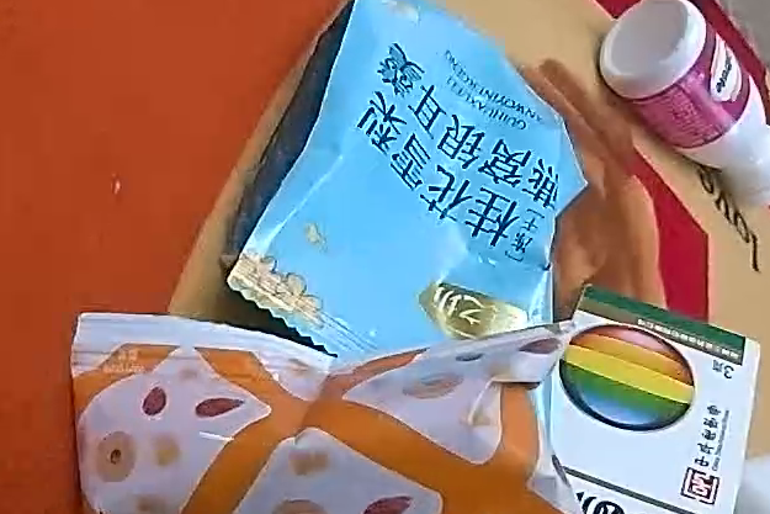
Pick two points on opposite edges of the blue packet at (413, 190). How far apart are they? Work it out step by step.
True size: about 6.5 cm
Edge pixels: (280, 129), (549, 254)
Apparent size = sqrt((549 - 280)^2 + (254 - 129)^2) = 297 px
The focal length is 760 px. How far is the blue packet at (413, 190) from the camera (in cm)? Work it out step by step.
Distance from the camera = focal length * true size / apparent size = 760 * 6.5 / 297 = 16.6 cm
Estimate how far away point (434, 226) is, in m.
0.159
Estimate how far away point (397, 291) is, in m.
0.149
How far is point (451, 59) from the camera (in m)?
0.175
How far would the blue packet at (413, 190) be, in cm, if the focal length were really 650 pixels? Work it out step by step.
Distance from the camera = focal length * true size / apparent size = 650 * 6.5 / 297 = 14.2 cm
